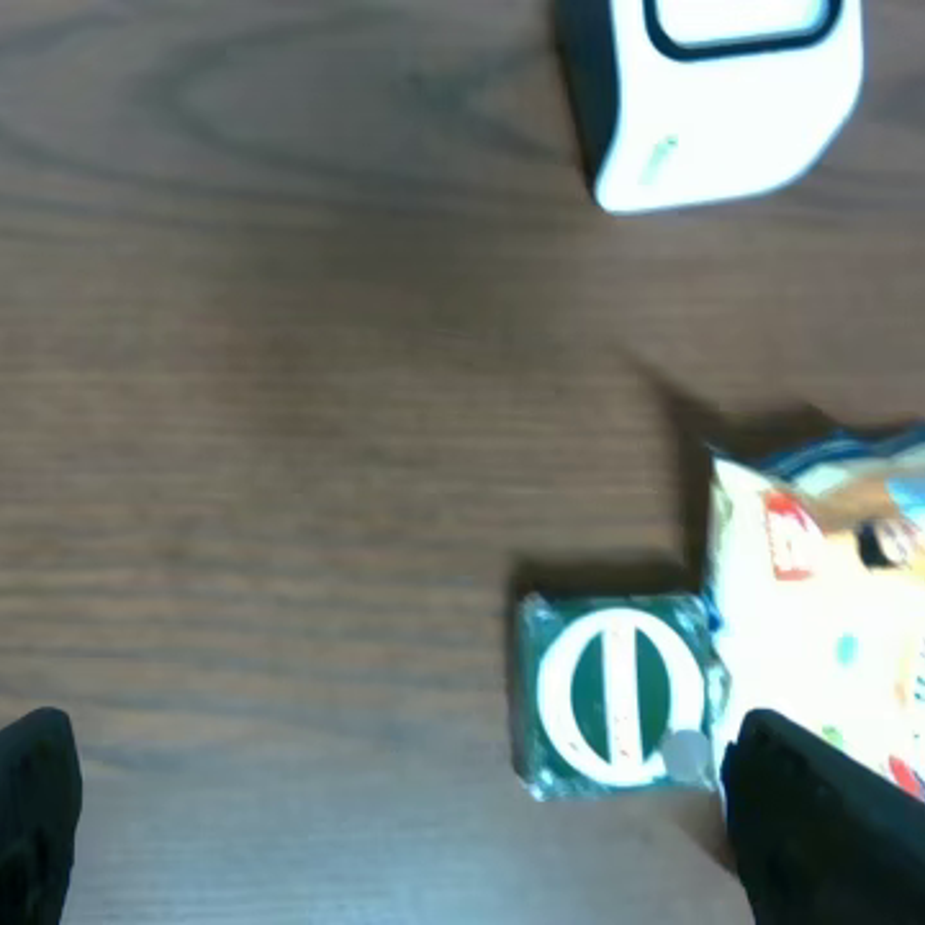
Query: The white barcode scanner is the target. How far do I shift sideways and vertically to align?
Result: right 10 cm; up 7 cm
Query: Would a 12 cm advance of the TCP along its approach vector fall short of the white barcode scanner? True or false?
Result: true
